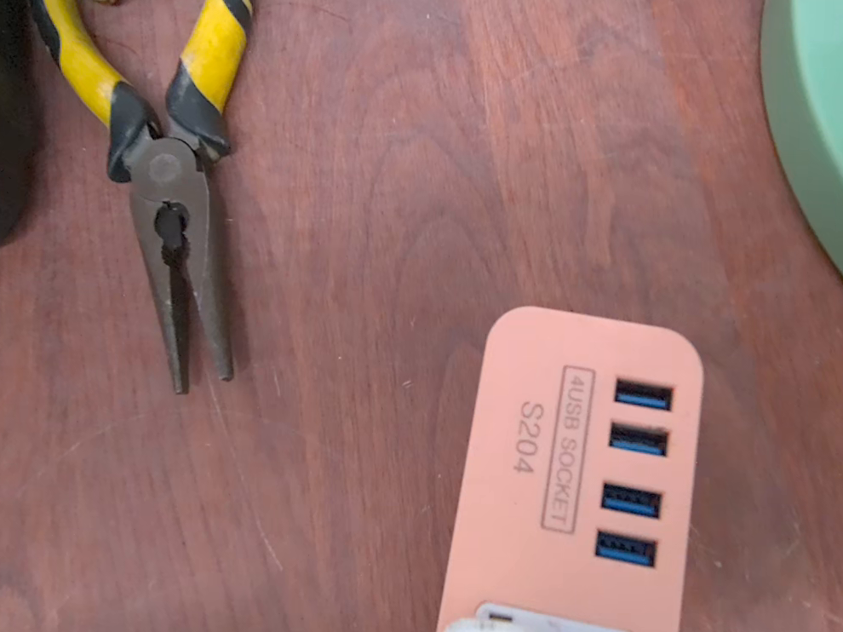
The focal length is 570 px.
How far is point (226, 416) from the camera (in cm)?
16.9
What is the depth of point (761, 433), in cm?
16.0
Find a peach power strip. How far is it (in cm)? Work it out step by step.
Pixel: (573, 503)
Edges: (446, 577), (681, 599)
Size in the image = sqrt((681 - 446)**2 + (599 - 577)**2) = 236 px
Real size ~ 4.7 cm
Depth = focal length * real size / size in the image = 570 * 4.7 / 236 = 11.4 cm
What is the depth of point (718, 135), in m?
0.18
